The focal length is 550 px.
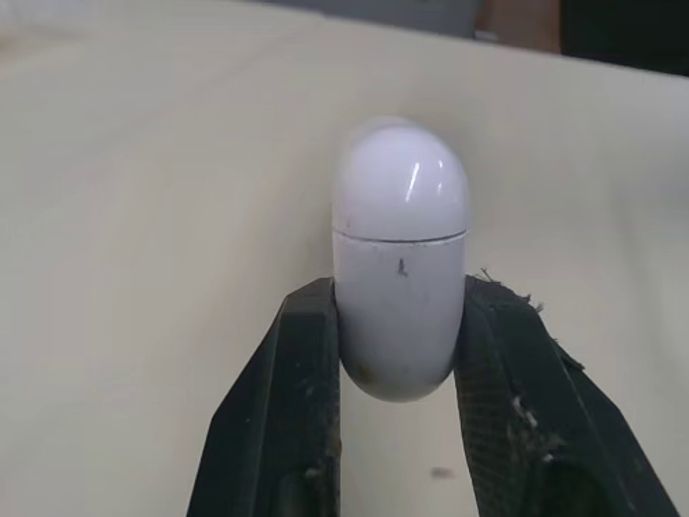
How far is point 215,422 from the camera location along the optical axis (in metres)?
0.066

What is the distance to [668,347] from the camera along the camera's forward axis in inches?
8.40

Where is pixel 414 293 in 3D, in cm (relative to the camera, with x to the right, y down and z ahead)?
(1.0, 0.5, 7.7)

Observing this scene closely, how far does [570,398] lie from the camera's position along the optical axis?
0.064 meters

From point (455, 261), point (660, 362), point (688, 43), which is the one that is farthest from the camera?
point (688, 43)

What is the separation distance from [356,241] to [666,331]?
0.650ft

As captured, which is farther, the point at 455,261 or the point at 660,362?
the point at 660,362

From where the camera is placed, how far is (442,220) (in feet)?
0.248

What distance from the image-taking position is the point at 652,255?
0.267 m

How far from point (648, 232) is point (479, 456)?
10.18 inches

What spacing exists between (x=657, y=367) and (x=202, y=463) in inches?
7.74

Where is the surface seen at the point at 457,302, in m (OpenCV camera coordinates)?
(0.017, 0.006, 0.080)

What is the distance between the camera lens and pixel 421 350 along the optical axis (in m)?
0.079

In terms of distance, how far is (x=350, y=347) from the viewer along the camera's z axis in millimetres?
82

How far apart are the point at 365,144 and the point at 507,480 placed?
4.9cm

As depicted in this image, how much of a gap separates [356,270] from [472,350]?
20 mm

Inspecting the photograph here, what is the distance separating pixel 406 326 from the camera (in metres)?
0.078

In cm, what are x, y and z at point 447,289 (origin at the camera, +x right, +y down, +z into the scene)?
(1.5, 0.4, 7.8)

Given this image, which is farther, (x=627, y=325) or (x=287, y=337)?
(x=627, y=325)

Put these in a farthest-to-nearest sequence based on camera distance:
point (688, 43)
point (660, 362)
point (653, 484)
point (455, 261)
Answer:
1. point (688, 43)
2. point (660, 362)
3. point (455, 261)
4. point (653, 484)

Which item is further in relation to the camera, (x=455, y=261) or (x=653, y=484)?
(x=455, y=261)

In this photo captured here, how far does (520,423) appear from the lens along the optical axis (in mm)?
63

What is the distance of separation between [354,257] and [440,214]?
0.54 inches
